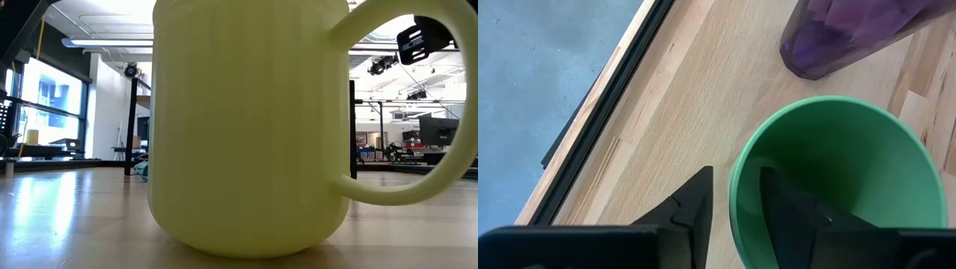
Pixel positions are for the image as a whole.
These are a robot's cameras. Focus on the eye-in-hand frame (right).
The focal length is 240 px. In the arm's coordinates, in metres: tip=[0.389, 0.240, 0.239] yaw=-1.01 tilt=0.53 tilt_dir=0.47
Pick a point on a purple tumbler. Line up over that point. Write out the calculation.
Purple tumbler: at (852, 33)
Where the gripper would land: (724, 179)
Offset right in the picture ≈ 0.072 m
Offset up in the picture ≈ 0.086 m
Picture right, in the arm's axes = (cos(yaw), sin(yaw)) = (cos(-1.01), sin(-1.01)) = (0.532, -0.847)
Picture up, in the arm's axes = (-sin(yaw), cos(yaw)) = (0.847, 0.532)
Move = offset right × picture right + offset up × picture up = 0.072 × (0.532, -0.847) + 0.086 × (0.847, 0.532) = (0.111, -0.015) m
New position = tip + move = (0.389, 0.240) + (0.111, -0.015) = (0.500, 0.225) m
Length of the move = √(0.111² + (-0.015)²) = 0.112 m
Lined up to begin with (within 0.02 m)? 0.112 ≥ 0.02, so no
